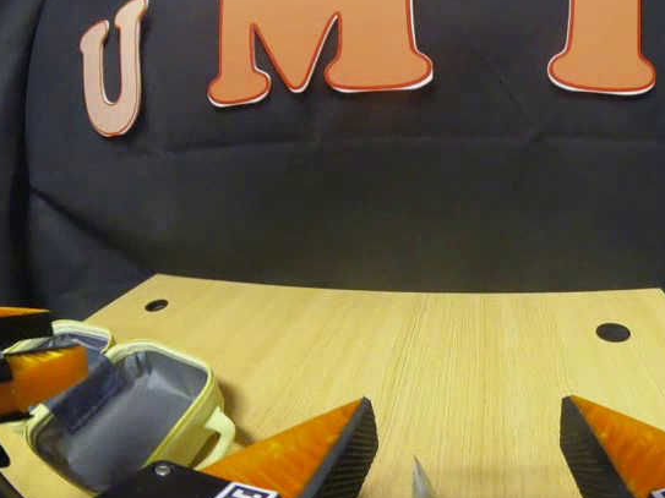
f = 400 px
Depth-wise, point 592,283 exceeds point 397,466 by 20.5 cm.
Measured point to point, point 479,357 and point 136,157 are 73.7 cm apart.
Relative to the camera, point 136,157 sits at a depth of 70.4 cm.
